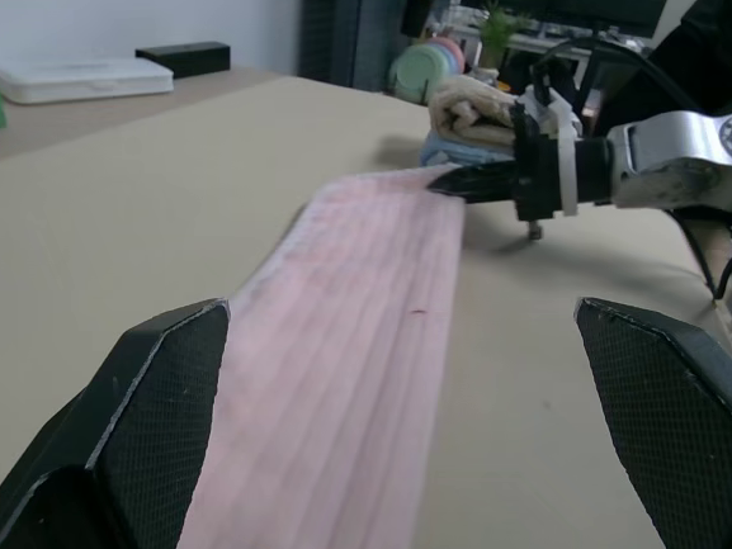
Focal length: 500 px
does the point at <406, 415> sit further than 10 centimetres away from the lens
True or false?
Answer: True
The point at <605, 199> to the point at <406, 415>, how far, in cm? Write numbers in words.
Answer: Twenty-five centimetres
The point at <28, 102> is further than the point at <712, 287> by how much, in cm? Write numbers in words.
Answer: Sixteen centimetres
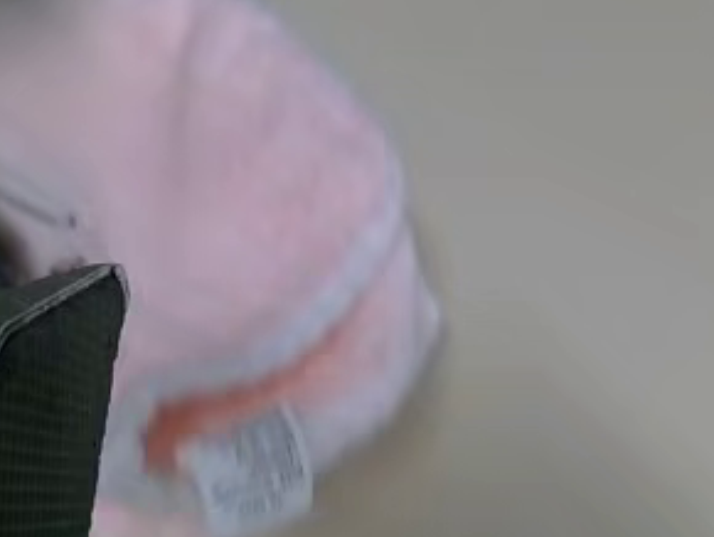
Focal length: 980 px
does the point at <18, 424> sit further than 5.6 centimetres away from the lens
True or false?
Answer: True
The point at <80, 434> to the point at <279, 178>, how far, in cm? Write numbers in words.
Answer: Seventeen centimetres
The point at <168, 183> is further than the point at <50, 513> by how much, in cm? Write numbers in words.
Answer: Seventeen centimetres
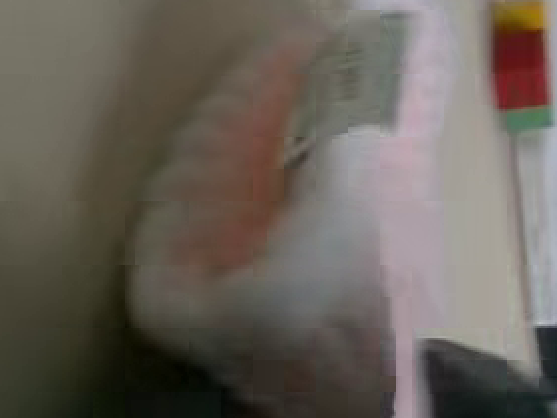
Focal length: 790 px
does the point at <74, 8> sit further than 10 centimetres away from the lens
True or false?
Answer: False
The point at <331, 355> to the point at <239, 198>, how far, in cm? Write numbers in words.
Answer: Two centimetres
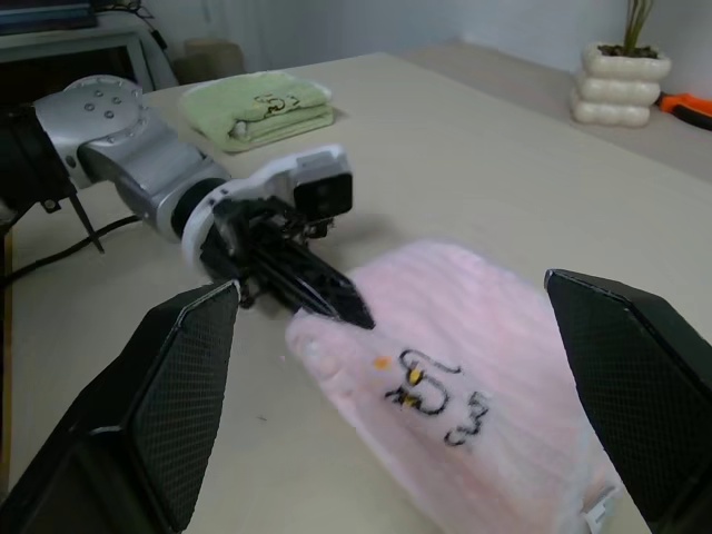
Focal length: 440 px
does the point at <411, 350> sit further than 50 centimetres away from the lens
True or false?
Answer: False
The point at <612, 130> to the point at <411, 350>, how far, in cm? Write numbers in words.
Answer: Forty-six centimetres
